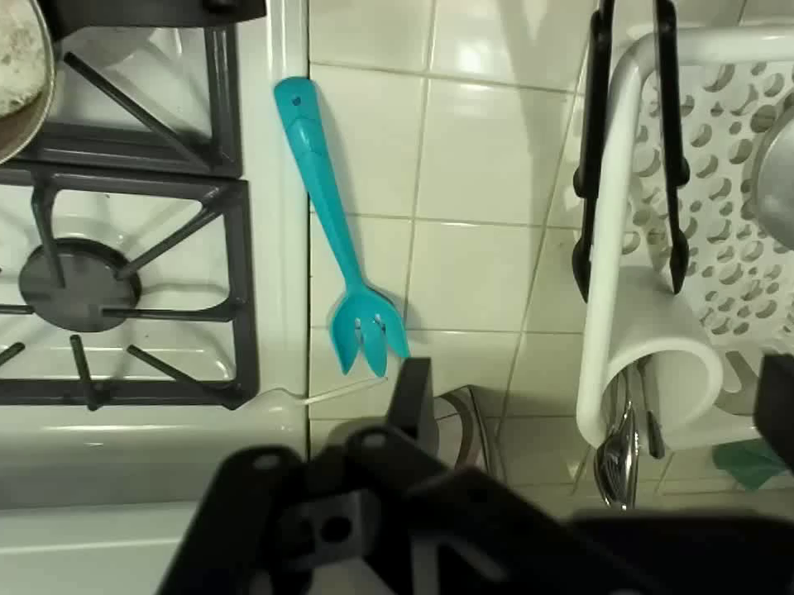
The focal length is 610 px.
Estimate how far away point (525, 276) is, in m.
0.548
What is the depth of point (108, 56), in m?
0.414
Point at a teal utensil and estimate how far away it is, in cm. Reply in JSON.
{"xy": [365, 325], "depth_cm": 53.7}
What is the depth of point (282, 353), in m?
0.561
